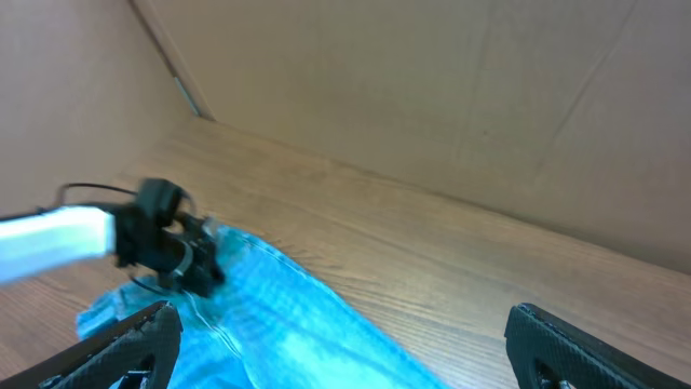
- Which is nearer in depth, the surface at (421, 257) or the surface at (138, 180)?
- The surface at (421, 257)
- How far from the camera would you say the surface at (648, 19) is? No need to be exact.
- About 370 mm
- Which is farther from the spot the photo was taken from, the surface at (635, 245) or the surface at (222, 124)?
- The surface at (222, 124)
